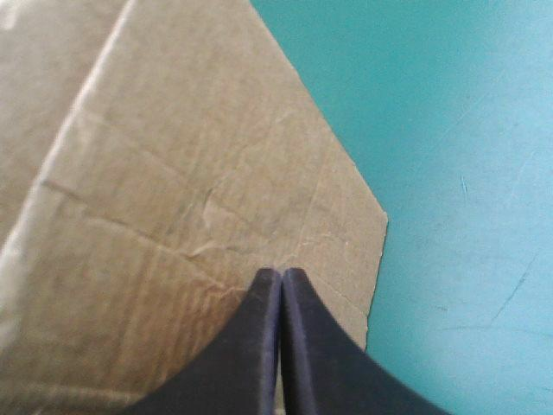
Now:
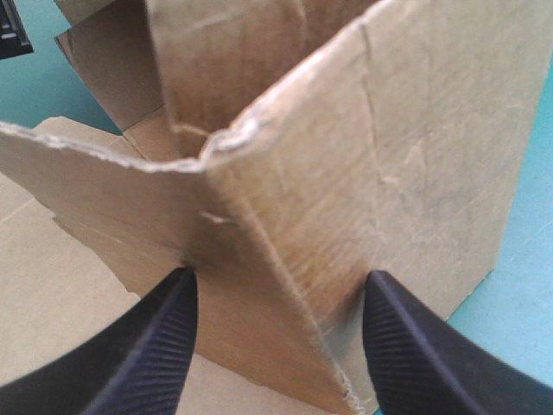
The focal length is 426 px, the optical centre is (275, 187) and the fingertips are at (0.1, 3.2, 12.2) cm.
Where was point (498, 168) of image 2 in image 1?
[316, 160]
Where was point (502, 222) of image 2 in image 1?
[362, 188]
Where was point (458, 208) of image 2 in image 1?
[304, 212]
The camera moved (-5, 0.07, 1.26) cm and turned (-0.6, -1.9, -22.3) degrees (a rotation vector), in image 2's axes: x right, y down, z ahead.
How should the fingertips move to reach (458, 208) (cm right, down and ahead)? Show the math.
Match in image 1: (304, 212)
Lens distortion: small
Corrected for the turn = (304, 212) rotated by (0.6, 1.9, 22.3) degrees = (307, 220)
Shift in x = 307 − 458 = -151 px
Pixels from centre = 307 − 275 = 32 px
Depth = (focal length × move right − pixels from centre × move ahead) ÷ shift = (426 × (-5) − 32 × 1.26) ÷ (-151) = (-2130 − 40.32) ÷ (-151) = -2170.32 ÷ (-151) = 14.4 cm
Right of the camera = (x − centre x) × depth ÷ focal length = (458 − 275) × 14.4 ÷ 426 = 6.2 cm
Down from the camera = (y − centre y) × depth ÷ focal length = (208 − 187) × 14.4 ÷ 426 = 0.7 cm
From the fingertips = (right, down, depth) − fingertips = (6.2, 0.7, 14.4) − (0.1, 3.2, 12.2) = (6.1, -2.5, 2.2) cm
Is that point where the fingertips would close? no
